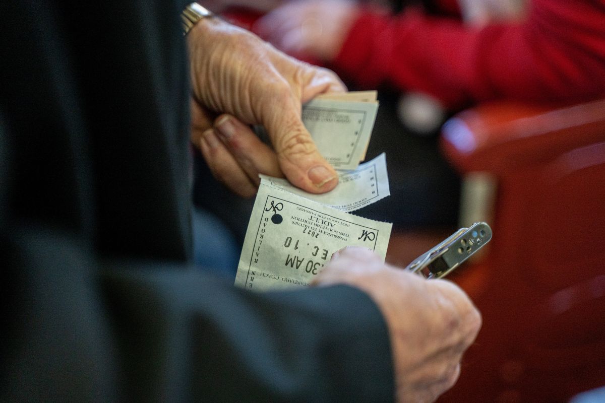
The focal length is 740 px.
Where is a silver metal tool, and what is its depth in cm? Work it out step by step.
Pixel: (451, 251)
Edges: (413, 272), (490, 227)
Apparent span = sqrt((490 - 413)^2 + (272 - 227)^2) = 89 px
Actual span: about 4.7 cm
Distance = focal length * actual span / apparent span = 740 * 4.7 / 89 = 39.1 cm
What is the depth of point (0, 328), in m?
0.283
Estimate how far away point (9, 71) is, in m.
0.295
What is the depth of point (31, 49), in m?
0.295
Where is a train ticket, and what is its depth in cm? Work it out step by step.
Pixel: (298, 240)
Edges: (241, 252), (390, 224)
Apparent span = sqrt((390 - 241)^2 + (252 - 224)^2) = 152 px
Actual span: about 8.3 cm
Distance = focal length * actual span / apparent span = 740 * 8.3 / 152 = 40.4 cm
